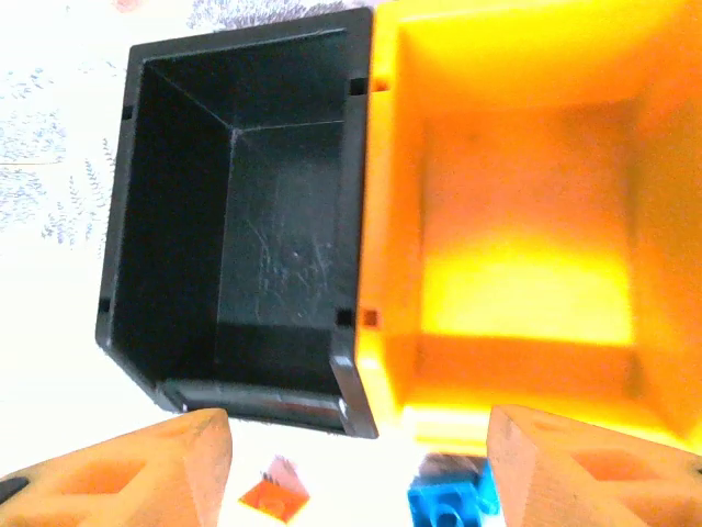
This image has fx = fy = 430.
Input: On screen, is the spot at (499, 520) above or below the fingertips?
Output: The spot at (499, 520) appears below the fingertips in the image.
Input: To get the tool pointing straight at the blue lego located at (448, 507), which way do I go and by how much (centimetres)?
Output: Shift 4.1 cm right and 10.7 cm down.
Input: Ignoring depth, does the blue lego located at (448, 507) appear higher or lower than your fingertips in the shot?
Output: In the shot, the blue lego located at (448, 507) appears lower than the fingertips.
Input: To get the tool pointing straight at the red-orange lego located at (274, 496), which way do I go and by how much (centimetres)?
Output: Shift 4.3 cm left and 13.8 cm down.
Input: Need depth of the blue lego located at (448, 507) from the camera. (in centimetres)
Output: Depth: 19.0 cm.
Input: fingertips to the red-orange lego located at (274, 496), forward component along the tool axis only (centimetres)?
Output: Roughly 8.5 cm ahead of the tips.
